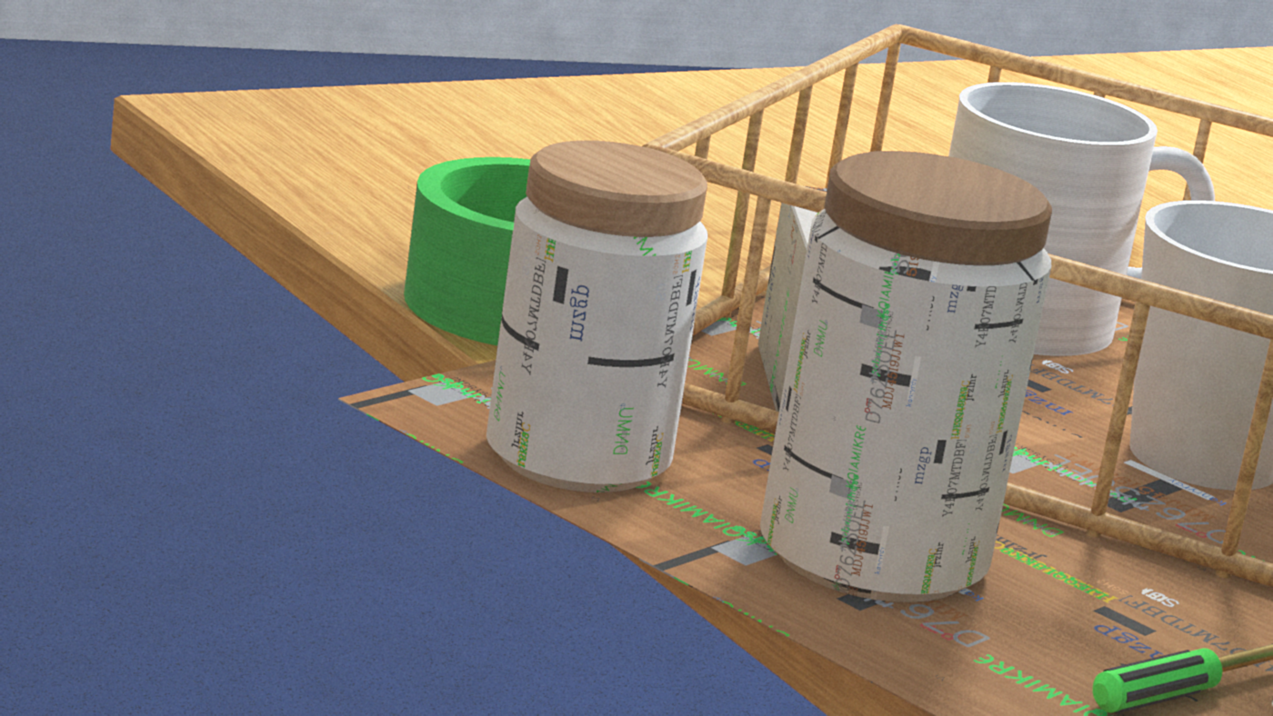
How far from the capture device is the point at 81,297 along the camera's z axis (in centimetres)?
350.8

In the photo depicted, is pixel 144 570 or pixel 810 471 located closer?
pixel 810 471

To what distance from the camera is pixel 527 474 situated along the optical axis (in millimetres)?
1018

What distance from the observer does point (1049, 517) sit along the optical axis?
1048 millimetres

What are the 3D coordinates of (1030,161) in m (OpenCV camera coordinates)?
(0.160, -0.080, 1.186)

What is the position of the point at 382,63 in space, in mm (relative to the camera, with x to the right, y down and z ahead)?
(-403, -468, 4631)

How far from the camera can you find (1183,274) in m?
1.074

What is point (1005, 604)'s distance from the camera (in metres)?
0.979

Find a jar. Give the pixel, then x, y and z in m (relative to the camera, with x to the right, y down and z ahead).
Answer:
[597,315], at (-0.013, -0.014, 0.987)

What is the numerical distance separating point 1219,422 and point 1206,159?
0.468 m

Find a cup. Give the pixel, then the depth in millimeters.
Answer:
[1200, 358], 1081 millimeters

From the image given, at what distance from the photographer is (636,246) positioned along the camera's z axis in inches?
38.66

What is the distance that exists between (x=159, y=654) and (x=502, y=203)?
1583 mm

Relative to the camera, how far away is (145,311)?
349.5cm

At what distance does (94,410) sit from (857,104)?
1819mm

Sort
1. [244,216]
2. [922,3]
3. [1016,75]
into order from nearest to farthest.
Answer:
[244,216]
[1016,75]
[922,3]

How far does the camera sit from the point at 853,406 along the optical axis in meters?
0.943

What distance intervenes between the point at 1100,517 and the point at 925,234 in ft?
0.557

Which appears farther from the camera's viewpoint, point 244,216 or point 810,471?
point 244,216
